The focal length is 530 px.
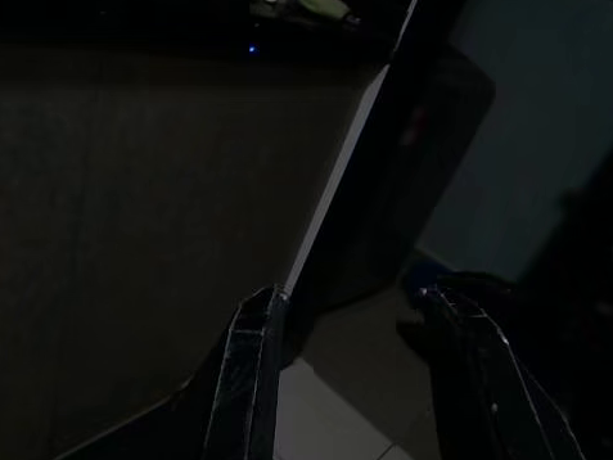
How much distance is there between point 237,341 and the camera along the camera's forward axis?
85 millimetres

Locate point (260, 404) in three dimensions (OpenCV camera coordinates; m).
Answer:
(-0.007, 0.025, 0.076)

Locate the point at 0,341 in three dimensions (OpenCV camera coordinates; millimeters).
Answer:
(-368, 134, 630)

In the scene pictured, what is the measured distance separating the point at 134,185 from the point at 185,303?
0.293m

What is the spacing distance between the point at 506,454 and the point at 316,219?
95.0cm

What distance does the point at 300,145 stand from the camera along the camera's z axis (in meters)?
0.874

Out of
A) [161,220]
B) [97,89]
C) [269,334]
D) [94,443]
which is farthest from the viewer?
[94,443]

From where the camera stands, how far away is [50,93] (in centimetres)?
50.0

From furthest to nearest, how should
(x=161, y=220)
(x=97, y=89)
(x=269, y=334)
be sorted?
(x=161, y=220)
(x=97, y=89)
(x=269, y=334)

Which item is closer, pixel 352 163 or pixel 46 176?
pixel 46 176

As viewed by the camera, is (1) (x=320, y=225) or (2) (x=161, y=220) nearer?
(2) (x=161, y=220)

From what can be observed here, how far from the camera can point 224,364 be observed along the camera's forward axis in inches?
3.19

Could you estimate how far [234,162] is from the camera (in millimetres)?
768

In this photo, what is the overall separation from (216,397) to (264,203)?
816 mm

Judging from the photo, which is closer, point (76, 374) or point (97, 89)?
point (97, 89)

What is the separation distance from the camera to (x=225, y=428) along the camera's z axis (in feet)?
0.232

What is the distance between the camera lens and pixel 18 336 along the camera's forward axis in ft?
2.116

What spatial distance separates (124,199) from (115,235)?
5.4 cm

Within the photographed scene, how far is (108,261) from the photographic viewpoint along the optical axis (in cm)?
68.5

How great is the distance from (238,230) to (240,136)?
0.607 feet

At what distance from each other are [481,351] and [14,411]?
2.667ft

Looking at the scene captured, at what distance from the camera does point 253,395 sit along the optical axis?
7.5 cm

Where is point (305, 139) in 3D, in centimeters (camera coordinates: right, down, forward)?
(-0.2, -15.1, 87.7)
